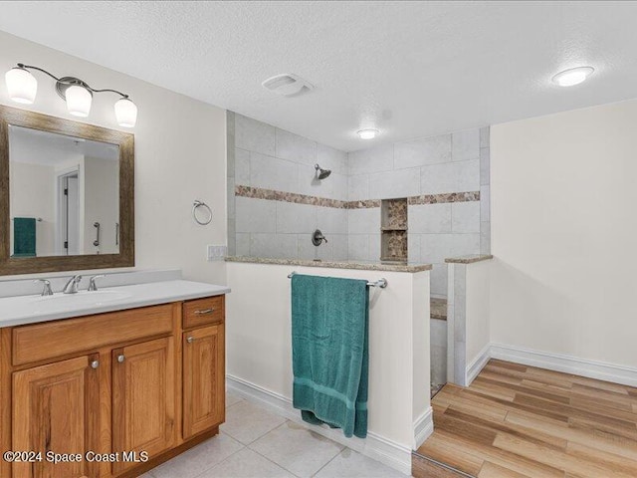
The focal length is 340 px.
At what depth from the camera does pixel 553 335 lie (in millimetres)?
2902

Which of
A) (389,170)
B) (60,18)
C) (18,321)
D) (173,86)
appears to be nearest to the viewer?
(18,321)

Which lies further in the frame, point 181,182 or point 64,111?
point 181,182

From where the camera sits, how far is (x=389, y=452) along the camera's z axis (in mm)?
1806

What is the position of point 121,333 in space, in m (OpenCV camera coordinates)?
(-0.90, 0.43, 1.57)

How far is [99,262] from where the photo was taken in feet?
6.73

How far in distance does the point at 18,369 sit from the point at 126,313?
1.35 feet

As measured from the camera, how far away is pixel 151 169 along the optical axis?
2.31 m

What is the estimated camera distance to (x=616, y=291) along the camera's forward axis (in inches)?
104

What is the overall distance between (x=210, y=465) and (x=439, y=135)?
332 centimetres

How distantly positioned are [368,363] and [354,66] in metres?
1.74

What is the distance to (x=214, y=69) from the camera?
2098mm

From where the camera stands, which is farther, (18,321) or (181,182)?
(181,182)

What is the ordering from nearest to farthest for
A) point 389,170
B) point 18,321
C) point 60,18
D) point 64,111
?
1. point 18,321
2. point 60,18
3. point 64,111
4. point 389,170

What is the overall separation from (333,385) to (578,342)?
88.1 inches

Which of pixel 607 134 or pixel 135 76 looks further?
pixel 607 134

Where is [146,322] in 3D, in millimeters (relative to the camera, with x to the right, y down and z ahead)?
(-835, 404, 1660)

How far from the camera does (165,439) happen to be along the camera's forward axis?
68.5 inches

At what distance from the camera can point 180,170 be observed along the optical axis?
8.10 ft

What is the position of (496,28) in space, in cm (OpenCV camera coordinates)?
(88, -104, 168)

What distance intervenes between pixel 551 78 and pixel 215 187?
96.7 inches

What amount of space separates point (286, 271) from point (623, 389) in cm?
266

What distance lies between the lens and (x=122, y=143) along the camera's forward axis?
2152mm
